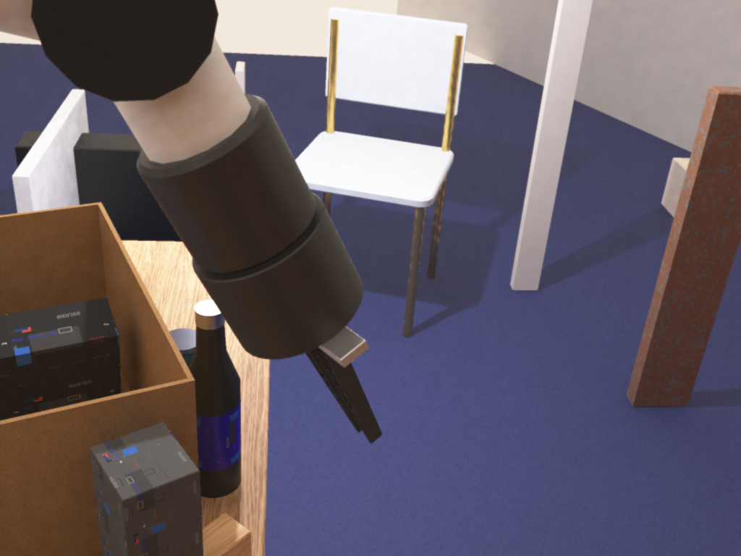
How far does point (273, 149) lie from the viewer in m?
0.40

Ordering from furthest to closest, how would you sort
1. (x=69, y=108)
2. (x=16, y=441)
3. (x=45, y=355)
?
(x=69, y=108)
(x=45, y=355)
(x=16, y=441)

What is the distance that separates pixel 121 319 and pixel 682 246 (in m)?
1.51

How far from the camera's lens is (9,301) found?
1080 mm

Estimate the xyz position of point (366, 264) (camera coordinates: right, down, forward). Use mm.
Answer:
(-14, -46, 2969)

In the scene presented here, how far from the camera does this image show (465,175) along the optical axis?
3724 mm

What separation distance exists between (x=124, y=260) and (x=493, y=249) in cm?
228.2

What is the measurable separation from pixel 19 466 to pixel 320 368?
0.37 meters

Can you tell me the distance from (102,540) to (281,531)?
1.17 metres

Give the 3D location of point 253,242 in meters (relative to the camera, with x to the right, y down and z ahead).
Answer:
(-0.056, -0.017, 0.410)

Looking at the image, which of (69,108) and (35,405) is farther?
(69,108)

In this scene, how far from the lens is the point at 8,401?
0.93 meters

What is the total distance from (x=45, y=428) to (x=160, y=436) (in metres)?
0.10

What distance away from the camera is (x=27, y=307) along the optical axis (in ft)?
3.59

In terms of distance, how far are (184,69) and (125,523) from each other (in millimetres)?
442

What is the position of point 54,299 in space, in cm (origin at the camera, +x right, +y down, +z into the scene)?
(-40.8, 2.8, 110.7)

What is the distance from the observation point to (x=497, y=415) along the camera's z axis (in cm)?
229.1

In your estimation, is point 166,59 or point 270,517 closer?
point 166,59

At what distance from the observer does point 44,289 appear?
109.4 centimetres

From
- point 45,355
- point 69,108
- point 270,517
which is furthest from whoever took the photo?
point 69,108

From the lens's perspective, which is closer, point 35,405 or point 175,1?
point 175,1

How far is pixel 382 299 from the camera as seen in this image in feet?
9.10

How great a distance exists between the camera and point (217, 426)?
90.6 centimetres
